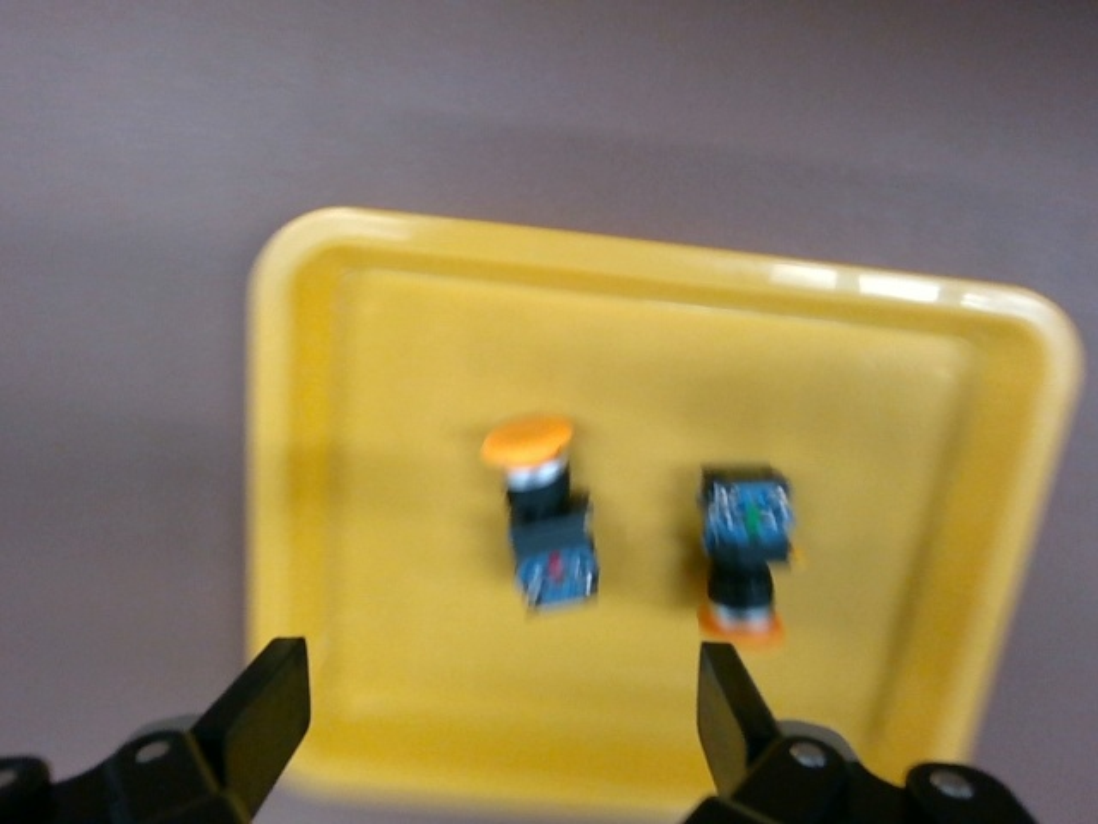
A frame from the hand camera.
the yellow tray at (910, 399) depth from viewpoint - 30.1 centimeters
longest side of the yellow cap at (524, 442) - 3.8 centimeters
